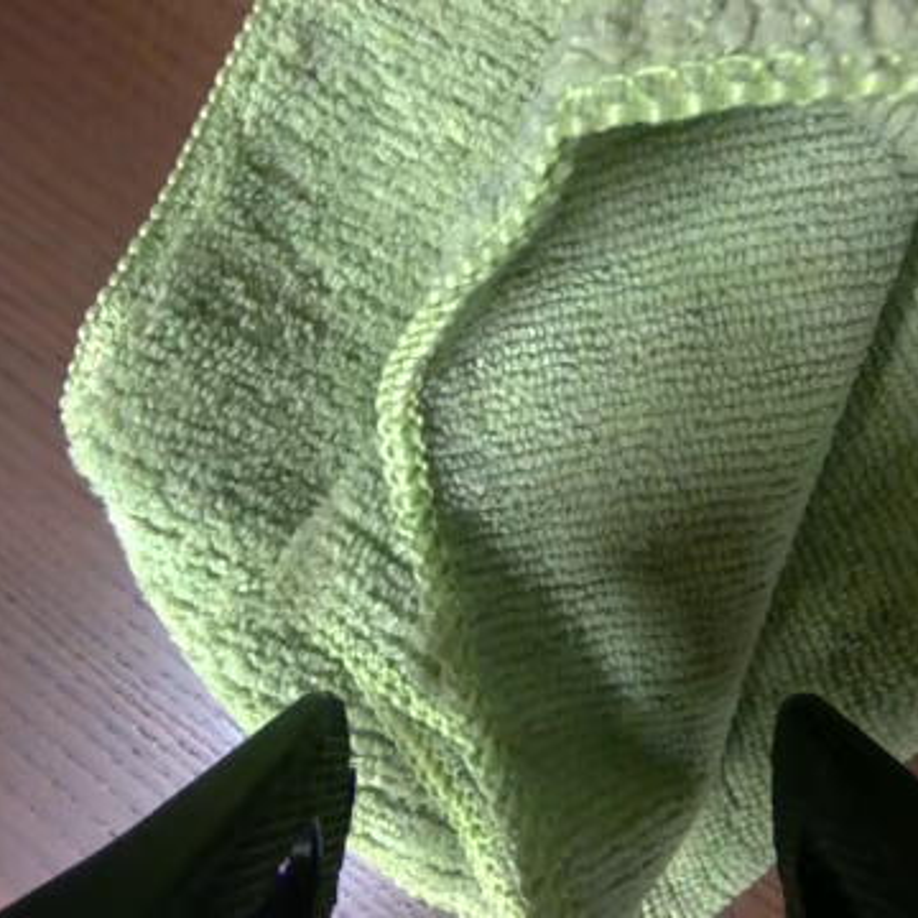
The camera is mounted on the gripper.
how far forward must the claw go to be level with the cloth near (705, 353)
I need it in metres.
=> It's 0.018m.
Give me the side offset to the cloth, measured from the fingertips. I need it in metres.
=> Probably 0.017m to the right.
